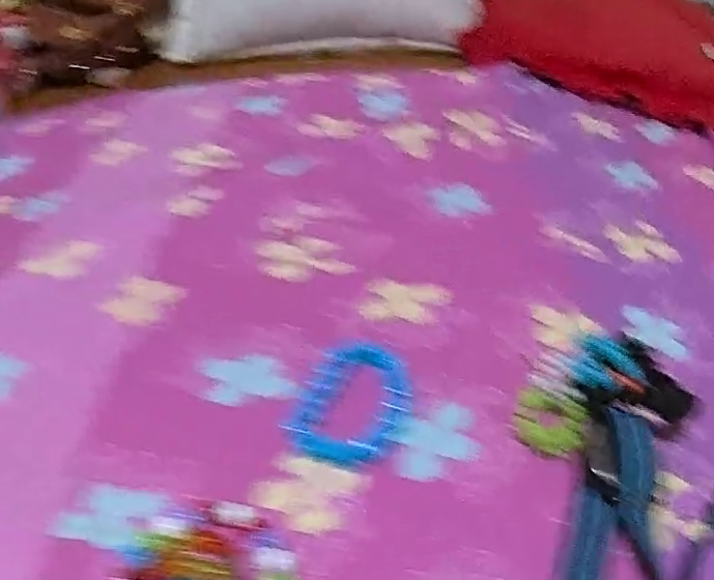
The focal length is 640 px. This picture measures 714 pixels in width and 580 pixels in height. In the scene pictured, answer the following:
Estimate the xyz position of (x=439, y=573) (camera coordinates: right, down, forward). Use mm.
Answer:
(35, 104, 223)

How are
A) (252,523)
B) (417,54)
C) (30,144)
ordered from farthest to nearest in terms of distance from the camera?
(417,54) > (30,144) > (252,523)

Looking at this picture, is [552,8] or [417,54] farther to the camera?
[417,54]

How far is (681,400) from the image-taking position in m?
0.262

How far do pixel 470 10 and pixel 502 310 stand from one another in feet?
2.013

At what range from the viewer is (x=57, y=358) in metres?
0.321

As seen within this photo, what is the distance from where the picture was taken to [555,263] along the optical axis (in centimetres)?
37.4

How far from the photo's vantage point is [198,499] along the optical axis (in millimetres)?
249

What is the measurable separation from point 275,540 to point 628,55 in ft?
1.971

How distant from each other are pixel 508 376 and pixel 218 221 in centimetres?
21.7

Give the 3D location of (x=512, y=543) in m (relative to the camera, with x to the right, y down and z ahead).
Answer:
(0.065, 0.094, 0.232)

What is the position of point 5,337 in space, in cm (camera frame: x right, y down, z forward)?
(-20.7, 2.1, 33.9)

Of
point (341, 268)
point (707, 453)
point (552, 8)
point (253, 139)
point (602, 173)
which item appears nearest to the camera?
point (707, 453)

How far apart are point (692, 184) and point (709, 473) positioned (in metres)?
0.291

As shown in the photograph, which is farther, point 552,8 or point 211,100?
point 552,8

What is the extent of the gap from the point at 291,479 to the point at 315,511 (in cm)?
1.9

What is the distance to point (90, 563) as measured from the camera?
0.223m

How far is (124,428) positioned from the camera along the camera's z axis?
28.1 cm

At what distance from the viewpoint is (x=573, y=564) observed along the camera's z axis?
0.223 metres

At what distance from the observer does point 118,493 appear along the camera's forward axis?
25.1 centimetres

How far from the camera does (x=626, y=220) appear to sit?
1.369ft

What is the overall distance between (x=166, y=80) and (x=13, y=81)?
22.9 cm

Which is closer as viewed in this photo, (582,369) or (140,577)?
(140,577)
